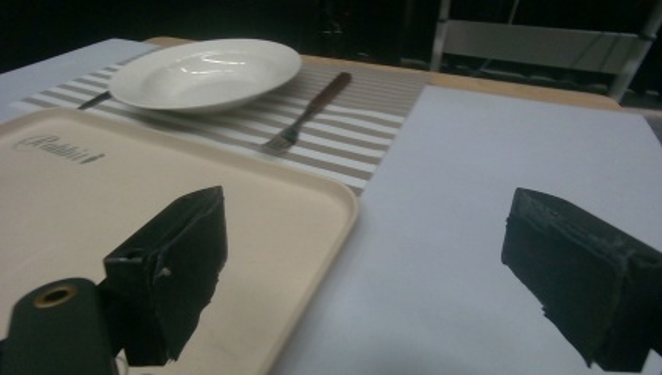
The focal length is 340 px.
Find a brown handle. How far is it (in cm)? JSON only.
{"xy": [341, 82], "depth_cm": 41.2}
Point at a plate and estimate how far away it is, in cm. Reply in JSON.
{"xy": [205, 75], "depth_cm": 44.2}
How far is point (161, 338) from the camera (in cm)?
6.4
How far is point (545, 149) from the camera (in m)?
0.31
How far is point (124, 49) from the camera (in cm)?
57.1
